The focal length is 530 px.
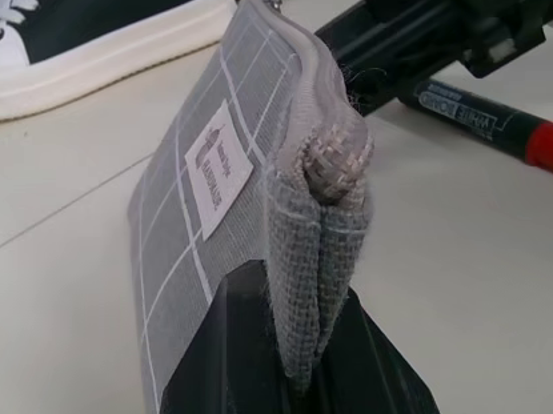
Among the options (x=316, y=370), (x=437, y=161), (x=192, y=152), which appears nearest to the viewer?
(x=316, y=370)

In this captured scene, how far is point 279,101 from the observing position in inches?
4.84

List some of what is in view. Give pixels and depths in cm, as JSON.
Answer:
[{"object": "marker", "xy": [507, 132], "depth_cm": 24.5}, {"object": "pouch", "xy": [212, 179], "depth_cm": 14.3}]

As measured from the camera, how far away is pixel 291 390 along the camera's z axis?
64 mm

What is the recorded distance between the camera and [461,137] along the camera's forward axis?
26.5cm

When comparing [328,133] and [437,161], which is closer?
[328,133]

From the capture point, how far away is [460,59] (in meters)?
0.223

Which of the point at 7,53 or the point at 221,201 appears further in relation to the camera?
the point at 7,53

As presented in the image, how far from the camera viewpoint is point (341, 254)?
0.061 meters

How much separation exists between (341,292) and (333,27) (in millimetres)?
185

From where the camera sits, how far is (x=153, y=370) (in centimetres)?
15.5

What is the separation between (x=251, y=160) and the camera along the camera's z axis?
0.127m

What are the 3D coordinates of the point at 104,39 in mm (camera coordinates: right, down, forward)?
(-134, -130, 403)

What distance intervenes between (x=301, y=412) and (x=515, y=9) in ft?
0.599

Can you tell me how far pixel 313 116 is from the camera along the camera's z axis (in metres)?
0.070

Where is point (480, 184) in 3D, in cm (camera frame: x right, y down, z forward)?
(8.6, -0.9, 23.3)

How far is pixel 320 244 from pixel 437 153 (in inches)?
8.28

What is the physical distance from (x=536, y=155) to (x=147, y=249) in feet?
0.550
